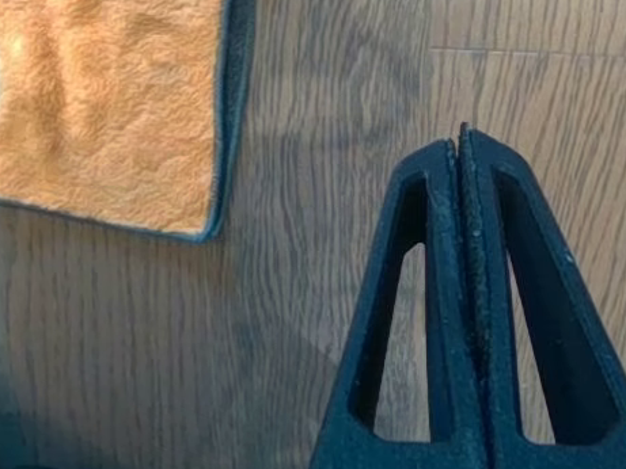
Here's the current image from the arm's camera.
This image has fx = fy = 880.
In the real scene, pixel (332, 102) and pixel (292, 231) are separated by eight centimetres, point to point.
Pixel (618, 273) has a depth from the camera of fifty-one centimetres.
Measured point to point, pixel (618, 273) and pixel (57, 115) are thirty-three centimetres apart.
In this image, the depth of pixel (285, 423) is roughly fifty-seven centimetres.
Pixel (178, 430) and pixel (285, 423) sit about seven centimetres from each other.
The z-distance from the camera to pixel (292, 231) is fifty-one centimetres.
